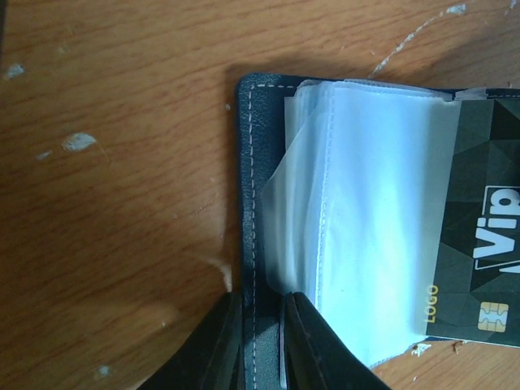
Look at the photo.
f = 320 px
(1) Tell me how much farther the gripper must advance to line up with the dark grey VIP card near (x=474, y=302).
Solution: 12 millimetres
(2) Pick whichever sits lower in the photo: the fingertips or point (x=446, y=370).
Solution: point (x=446, y=370)
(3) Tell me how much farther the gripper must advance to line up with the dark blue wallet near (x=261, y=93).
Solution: 17 millimetres
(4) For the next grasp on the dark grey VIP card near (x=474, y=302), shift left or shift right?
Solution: right
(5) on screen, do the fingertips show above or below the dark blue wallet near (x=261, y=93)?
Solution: below
